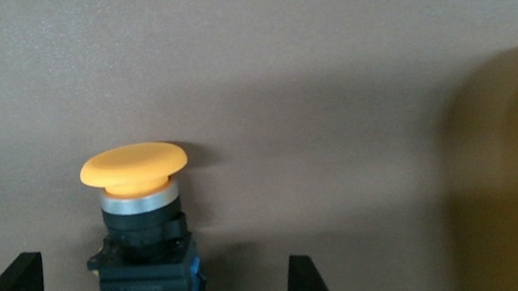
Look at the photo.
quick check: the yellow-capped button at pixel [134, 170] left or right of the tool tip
left
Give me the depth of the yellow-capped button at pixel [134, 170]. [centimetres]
14.4 cm, roughly.
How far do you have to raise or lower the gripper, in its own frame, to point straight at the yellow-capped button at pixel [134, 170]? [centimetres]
Approximately 4.2 cm up.
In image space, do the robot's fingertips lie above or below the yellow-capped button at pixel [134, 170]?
The robot's fingertips appear below the yellow-capped button at pixel [134, 170] in the picture.
